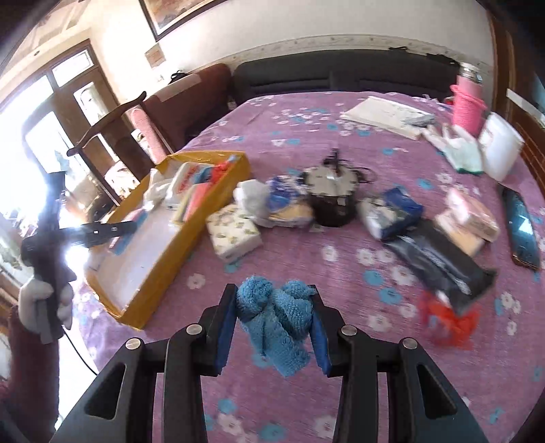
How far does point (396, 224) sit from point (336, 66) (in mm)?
1421

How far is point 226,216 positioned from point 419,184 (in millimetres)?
281

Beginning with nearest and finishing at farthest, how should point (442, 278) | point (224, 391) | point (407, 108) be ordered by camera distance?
point (442, 278)
point (224, 391)
point (407, 108)

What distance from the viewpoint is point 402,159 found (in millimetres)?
280

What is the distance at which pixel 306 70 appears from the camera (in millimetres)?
1121

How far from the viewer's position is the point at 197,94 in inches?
50.04

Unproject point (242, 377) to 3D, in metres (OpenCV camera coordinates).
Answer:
(-0.026, 0.133, 0.163)

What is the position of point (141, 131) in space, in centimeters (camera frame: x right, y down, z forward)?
(-92.2, -75.5, 116.9)

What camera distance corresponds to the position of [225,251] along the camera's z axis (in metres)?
0.231

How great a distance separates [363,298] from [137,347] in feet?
0.615

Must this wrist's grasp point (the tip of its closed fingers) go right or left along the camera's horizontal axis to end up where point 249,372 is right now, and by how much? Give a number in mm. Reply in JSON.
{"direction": "left", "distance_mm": 20}

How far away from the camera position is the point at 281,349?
90 millimetres

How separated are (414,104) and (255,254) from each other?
1.879ft

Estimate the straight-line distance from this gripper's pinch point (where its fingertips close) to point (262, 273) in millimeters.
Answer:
101

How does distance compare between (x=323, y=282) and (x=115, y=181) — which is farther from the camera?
(x=115, y=181)

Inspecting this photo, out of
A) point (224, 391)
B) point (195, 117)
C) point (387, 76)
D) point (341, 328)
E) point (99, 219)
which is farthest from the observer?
point (99, 219)

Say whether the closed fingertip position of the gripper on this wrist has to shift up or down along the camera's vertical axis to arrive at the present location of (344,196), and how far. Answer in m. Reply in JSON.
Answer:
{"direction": "up", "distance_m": 0.076}

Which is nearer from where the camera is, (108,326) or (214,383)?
(214,383)

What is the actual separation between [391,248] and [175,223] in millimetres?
299

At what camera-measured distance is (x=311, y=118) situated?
1.462 feet

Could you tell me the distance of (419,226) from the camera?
179mm

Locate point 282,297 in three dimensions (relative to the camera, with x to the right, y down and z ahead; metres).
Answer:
(0.007, 0.031, 0.101)

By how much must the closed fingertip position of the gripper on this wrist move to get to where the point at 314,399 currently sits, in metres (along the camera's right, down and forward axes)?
(0.038, 0.104, 0.007)

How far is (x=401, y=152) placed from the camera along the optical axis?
293 millimetres

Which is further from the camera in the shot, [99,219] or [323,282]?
[99,219]

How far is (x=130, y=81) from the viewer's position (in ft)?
6.003

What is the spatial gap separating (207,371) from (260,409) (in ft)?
0.432
